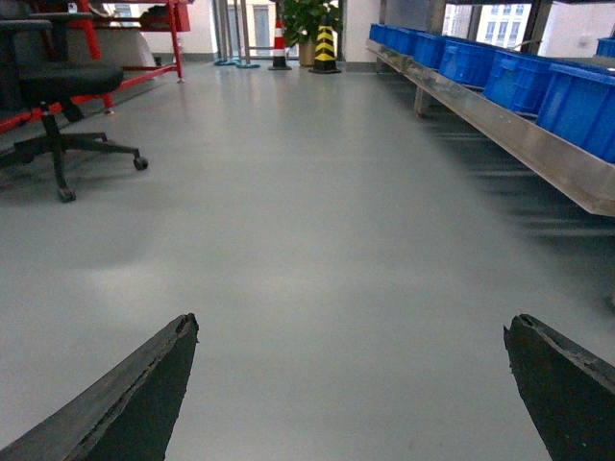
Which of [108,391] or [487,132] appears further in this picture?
[487,132]

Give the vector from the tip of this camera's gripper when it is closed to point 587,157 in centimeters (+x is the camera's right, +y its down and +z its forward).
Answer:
(58.1, -19.9, 72.1)

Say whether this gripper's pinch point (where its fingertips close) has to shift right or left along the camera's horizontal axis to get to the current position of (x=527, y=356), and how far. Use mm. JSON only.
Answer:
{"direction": "right", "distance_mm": 41}

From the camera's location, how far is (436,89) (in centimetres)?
176.3

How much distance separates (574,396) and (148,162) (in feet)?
6.25

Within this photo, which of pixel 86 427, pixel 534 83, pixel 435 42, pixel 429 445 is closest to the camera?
pixel 86 427

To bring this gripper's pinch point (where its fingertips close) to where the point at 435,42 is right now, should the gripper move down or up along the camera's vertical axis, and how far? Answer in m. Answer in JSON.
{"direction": "up", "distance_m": 0.993}

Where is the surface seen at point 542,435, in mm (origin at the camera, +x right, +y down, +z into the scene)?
(52, 46, 88)

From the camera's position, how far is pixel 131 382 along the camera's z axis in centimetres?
7.5

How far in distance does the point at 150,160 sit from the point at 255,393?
1446 millimetres

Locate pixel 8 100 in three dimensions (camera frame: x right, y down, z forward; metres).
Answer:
(-1.026, -0.463, 1.277)

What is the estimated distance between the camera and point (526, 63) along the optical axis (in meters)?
1.17

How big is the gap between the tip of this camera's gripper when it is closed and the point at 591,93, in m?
1.04

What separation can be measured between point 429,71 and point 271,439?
1813 millimetres

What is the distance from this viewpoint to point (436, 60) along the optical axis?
1.92 m

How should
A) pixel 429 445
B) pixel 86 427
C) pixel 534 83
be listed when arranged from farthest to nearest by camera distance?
pixel 534 83, pixel 429 445, pixel 86 427

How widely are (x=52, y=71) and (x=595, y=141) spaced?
5.784ft

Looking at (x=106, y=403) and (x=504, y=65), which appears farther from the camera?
(x=504, y=65)

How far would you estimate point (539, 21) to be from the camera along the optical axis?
7.353 ft

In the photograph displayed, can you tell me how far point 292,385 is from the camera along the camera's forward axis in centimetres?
75.5

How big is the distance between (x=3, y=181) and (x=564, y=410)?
2062mm

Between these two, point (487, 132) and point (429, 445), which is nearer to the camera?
point (429, 445)

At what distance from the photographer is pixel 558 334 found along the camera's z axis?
88 millimetres

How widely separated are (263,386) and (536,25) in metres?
2.58

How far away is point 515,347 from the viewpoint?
0.10 meters

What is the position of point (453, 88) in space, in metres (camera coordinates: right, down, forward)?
(0.572, -0.619, 1.577)

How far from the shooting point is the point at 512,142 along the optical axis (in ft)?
3.65
